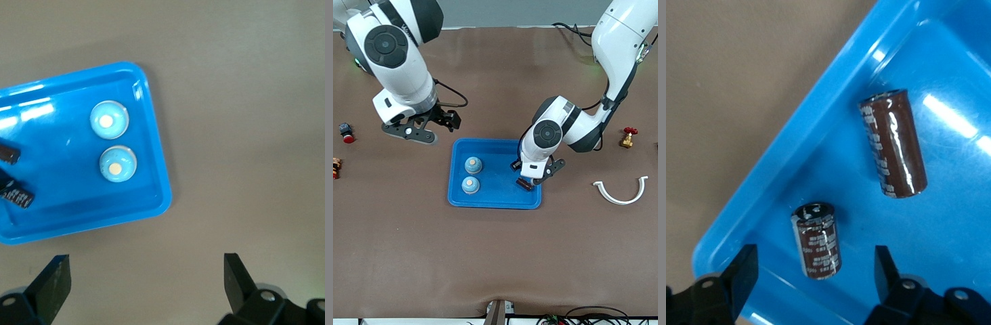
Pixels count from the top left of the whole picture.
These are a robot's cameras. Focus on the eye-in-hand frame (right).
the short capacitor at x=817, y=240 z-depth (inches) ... 7
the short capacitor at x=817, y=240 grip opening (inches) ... 1
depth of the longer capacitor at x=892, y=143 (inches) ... 6
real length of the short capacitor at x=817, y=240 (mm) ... 51
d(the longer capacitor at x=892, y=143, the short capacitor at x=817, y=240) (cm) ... 8
